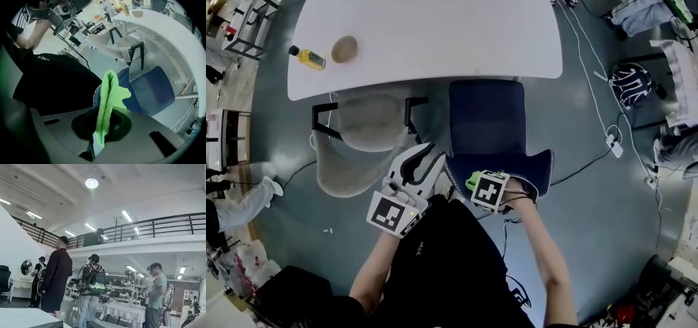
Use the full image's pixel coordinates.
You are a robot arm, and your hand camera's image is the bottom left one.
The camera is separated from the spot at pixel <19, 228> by 9.8 feet.
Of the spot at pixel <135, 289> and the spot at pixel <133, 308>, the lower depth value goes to the spot at pixel <133, 308>.
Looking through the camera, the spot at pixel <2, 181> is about 11.5 feet away.
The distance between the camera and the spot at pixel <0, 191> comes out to 12.3 feet.
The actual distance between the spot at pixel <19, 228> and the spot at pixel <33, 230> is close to 5.3 feet.
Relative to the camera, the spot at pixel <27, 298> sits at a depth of 9.0 feet.
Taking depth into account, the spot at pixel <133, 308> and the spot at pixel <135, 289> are 5.5 feet apart.
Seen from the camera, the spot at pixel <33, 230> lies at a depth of 14.8 feet.
